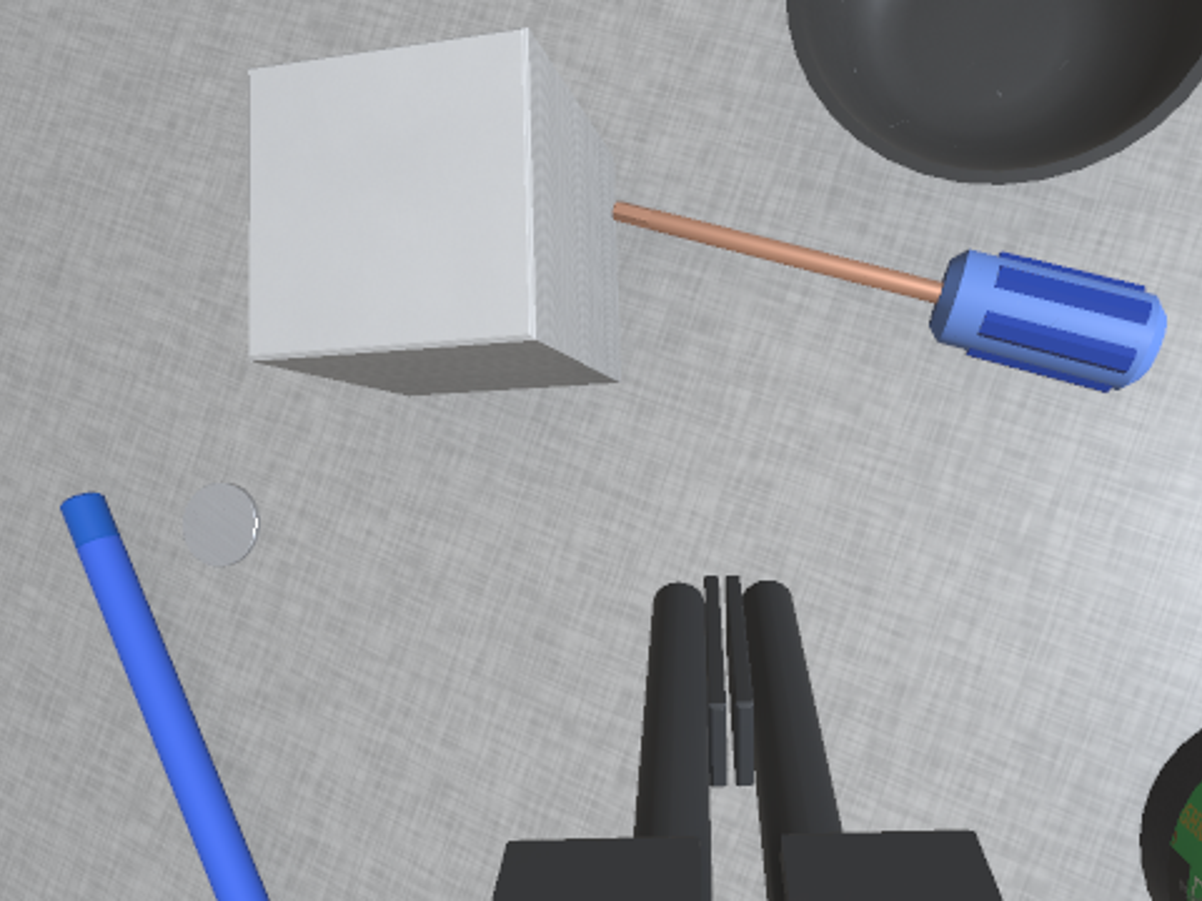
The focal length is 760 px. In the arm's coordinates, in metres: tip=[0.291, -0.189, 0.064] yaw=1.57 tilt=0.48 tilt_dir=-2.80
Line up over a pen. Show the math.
Pen: pixel (161, 702)
Spot straight below the gripper: (764, 563)
Error right in the image: about -0.166 m
Error up in the image: about -0.037 m
Image right, in the arm's axes = (cos(yaw), sin(yaw)) = (cos(1.57), sin(1.57)) = (0.001, 1.000)
Image up, in the arm's axes = (-sin(yaw), cos(yaw)) = (-1.000, 0.001)
Move = error right * image right + error up * image up = -0.166 * (0.001, 1.000) + (-0.037) * (-1.000, 0.001) = (0.037, -0.166) m
New position = tip + move = (0.291, -0.189) + (0.037, -0.166) = (0.328, -0.355) m
Length of the move = sqrt(0.037^2 + (-0.166)^2) = 0.170 m
Lined up before moving (within 0.02 m)? 0.170 >= 0.02, so no
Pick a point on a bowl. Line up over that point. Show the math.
Bowl: pixel (1005, 76)
Spot straight below the gripper: (764, 563)
Error right in the image: about 0.062 m
Error up in the image: about 0.117 m
Image right, in the arm's axes = (cos(yaw), sin(yaw)) = (cos(1.57), sin(1.57)) = (0.001, 1.000)
Image up, in the arm's axes = (-sin(yaw), cos(yaw)) = (-1.000, 0.001)
Move = error right * image right + error up * image up = 0.062 * (0.001, 1.000) + 0.117 * (-1.000, 0.001) = (-0.117, 0.062) m
New position = tip + move = (0.291, -0.189) + (-0.117, 0.062) = (0.174, -0.127) m
Length of the move = sqrt((-0.117)^2 + 0.062^2) = 0.132 m
Lined up before moving (within 0.02 m)? 0.132 >= 0.02, so no
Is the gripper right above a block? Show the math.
Block: pixel (431, 221)
Spot straight below the gripper: (764, 563)
Error right in the image: about -0.056 m
Error up in the image: about 0.071 m
Image right, in the arm's axes = (cos(yaw), sin(yaw)) = (cos(1.57), sin(1.57)) = (0.001, 1.000)
Image up, in the arm's axes = (-sin(yaw), cos(yaw)) = (-1.000, 0.001)
Move = error right * image right + error up * image up = -0.056 * (0.001, 1.000) + 0.071 * (-1.000, 0.001) = (-0.071, -0.056) m
New position = tip + move = (0.291, -0.189) + (-0.071, -0.056) = (0.220, -0.245) m
Length of the move = sqrt((-0.071)^2 + (-0.056)^2) = 0.090 m
Lined up (within 0.02 m)? 0.090 >= 0.02, so no
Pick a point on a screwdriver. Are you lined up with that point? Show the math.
Screwdriver: pixel (985, 304)
Spot straight below the gripper: (764, 563)
Error right in the image: about 0.052 m
Error up in the image: about 0.057 m
Image right, in the arm's axes = (cos(yaw), sin(yaw)) = (cos(1.57), sin(1.57)) = (0.001, 1.000)
Image up, in the arm's axes = (-sin(yaw), cos(yaw)) = (-1.000, 0.001)
Move = error right * image right + error up * image up = 0.052 * (0.001, 1.000) + 0.057 * (-1.000, 0.001) = (-0.057, 0.052) m
New position = tip + move = (0.291, -0.189) + (-0.057, 0.052) = (0.234, -0.137) m
Length of the move = sqrt((-0.057)^2 + 0.052^2) = 0.077 m
Lined up (within 0.02 m)? 0.077 >= 0.02, so no
